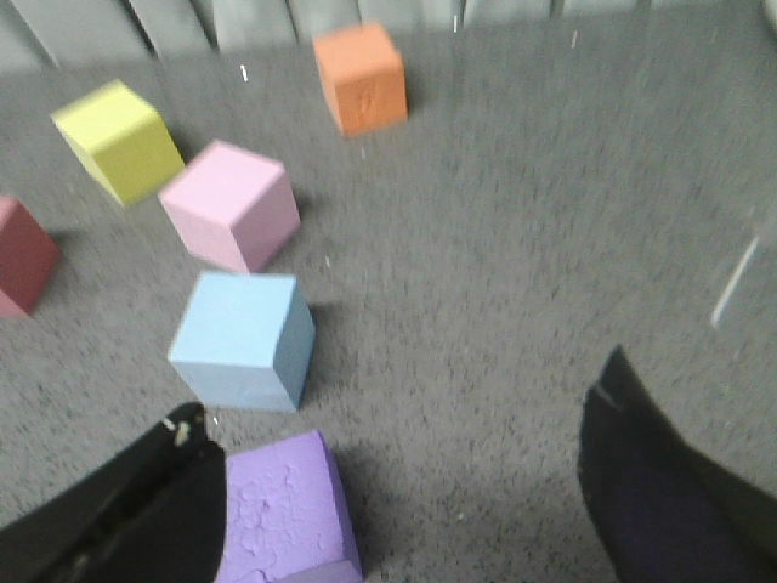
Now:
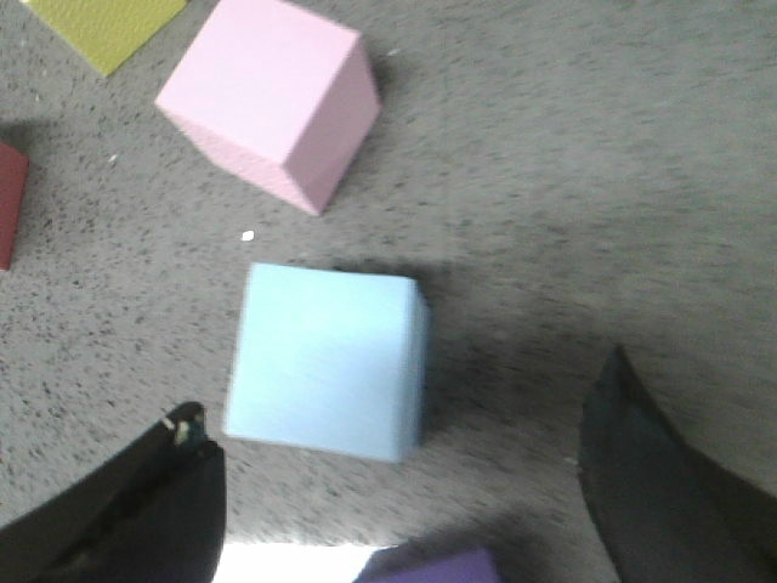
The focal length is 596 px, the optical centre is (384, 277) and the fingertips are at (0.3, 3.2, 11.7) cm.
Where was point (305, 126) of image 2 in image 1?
[246, 208]
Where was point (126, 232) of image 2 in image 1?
[119, 292]
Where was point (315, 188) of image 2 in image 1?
[249, 256]
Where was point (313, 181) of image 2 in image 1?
[250, 249]
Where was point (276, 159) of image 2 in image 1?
[227, 223]
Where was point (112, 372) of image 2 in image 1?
[93, 375]
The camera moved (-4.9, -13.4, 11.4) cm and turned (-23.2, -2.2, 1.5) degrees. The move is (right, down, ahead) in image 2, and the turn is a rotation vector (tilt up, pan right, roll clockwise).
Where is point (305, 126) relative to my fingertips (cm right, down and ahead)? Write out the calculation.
In image 1: (246, 208)
Lens distortion: small
Without the rotation = (246, 208) rotated by (23.2, 2.2, -1.5) degrees = (247, -58)
Shift in y = -58 - 126 = -184 px
Pixels from centre = -58 - 277 = -335 px
Depth = (focal length · move down - pixels from centre · move ahead) / shift = (596 · (-13.4) - (-335) · 11.4) / (-184) = (-7986.4 - (-3819)) / (-184) = -4167.4 / (-184) = 22.6 cm
Right of the camera = (x - centre x) · depth / focal length = (305 - 384) · 22.6 / 596 = -3.0 cm
Down from the camera = (y - centre y) · depth / focal length = (126 - 277) · 22.6 / 596 = -5.7 cm
Offset = (right, down, depth) - fingertips = (-3.0, -5.7, 22.6) - (0.3, 3.2, 11.7) = (-3.3, -8.9, 10.9) cm
Between the fingers? no
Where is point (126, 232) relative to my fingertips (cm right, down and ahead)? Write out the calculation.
In image 1: (119, 292)
Lens distortion: small
Without the rotation = (119, 292) rotated by (23.2, 2.2, -1.5) degrees = (125, 48)
Shift in y = 48 - 232 = -184 px
Pixels from centre = 48 - 277 = -229 px
Depth = (focal length · move down - pixels from centre · move ahead) / shift = (596 · (-13.4) - (-229) · 11.4) / (-184) = (-7986.4 - (-2610.6)) / (-184) = -5375.8 / (-184) = 29.2 cm
Right of the camera = (x - centre x) · depth / focal length = (126 - 384) · 29.2 / 596 = -12.6 cm
Down from the camera = (y - centre y) · depth / focal length = (232 - 277) · 29.2 / 596 = -2.2 cm
Offset = (right, down, depth) - fingertips = (-12.6, -2.2, 29.2) - (0.3, 3.2, 11.7) = (-12.9, -5.4, 17.5) cm
Between the fingers? no
